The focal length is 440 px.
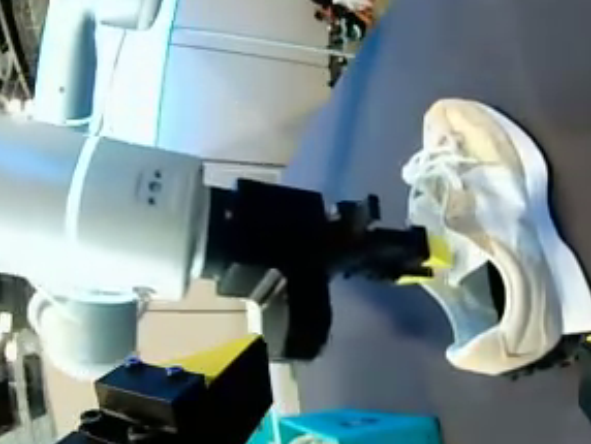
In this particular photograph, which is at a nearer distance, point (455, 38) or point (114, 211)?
point (114, 211)

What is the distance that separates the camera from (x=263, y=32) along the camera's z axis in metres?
2.727

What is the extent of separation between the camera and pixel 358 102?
0.762 meters

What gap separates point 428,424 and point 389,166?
0.377 meters

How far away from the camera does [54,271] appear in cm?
24.6

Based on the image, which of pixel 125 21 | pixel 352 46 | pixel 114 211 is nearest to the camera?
pixel 114 211

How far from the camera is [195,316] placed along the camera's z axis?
2346 mm

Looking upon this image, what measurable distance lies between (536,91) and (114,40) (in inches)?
75.60

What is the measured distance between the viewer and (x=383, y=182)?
66.0 centimetres

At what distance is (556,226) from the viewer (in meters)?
0.334

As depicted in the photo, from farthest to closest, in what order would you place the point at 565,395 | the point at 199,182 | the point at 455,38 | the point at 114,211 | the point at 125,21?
the point at 125,21, the point at 455,38, the point at 565,395, the point at 199,182, the point at 114,211

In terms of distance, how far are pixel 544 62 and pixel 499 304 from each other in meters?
0.233

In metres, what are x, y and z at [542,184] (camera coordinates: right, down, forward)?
(0.212, -0.030, 0.334)

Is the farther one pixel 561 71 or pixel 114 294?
pixel 561 71

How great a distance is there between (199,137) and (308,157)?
62.21 inches

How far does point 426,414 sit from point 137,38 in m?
1.909

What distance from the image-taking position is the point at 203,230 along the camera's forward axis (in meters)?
0.263

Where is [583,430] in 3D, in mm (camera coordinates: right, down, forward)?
(234, 194, 290)

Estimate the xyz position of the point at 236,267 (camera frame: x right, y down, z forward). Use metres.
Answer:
(-0.037, 0.028, 0.269)

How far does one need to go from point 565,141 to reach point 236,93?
2446mm

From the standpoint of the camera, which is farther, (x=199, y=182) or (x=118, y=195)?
(x=199, y=182)

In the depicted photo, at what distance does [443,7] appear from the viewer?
0.505 meters

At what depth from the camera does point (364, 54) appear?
0.745 metres
